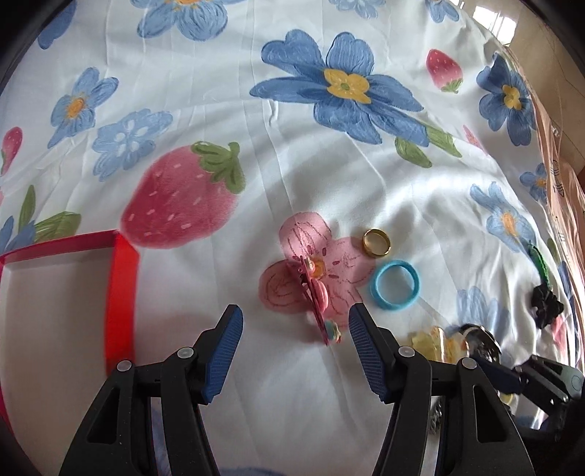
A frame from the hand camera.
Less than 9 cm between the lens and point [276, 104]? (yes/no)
no
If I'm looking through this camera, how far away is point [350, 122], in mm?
218 mm
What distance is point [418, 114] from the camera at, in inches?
10.3 in
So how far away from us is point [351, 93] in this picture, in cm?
24.9 cm
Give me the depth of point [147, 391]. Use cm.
5.7 cm
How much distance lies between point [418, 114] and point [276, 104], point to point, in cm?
21.9 cm
